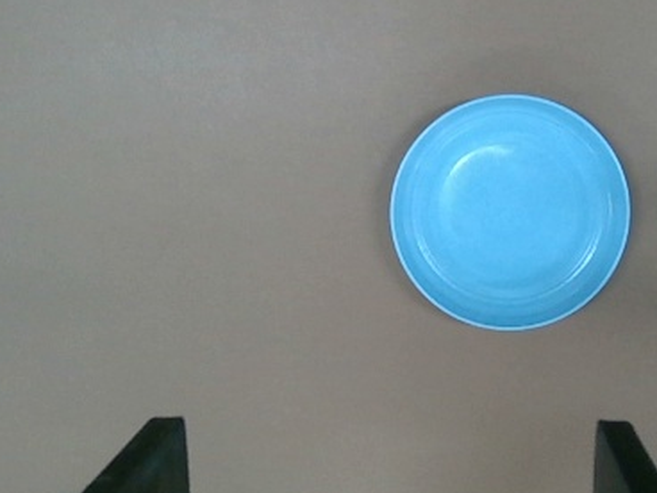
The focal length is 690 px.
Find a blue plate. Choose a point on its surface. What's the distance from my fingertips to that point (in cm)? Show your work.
Where the fingertips would meet: at (390, 460), depth ≈ 16.4 cm
Blue plate: at (509, 213), depth ≈ 59.8 cm
Forward = object depth - fingertip depth = 59.8 - 16.4 = 43.4 cm
Right of the fingertips ≈ 7.5 cm
Down from the fingertips ≈ -5.0 cm
Straight-line distance = √(forward² + right² + down²) = √(43.4² + 7.5² + (-5.0)²) = 44.3 cm
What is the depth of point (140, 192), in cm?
61.4
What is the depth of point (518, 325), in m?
0.591
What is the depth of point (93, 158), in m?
0.612
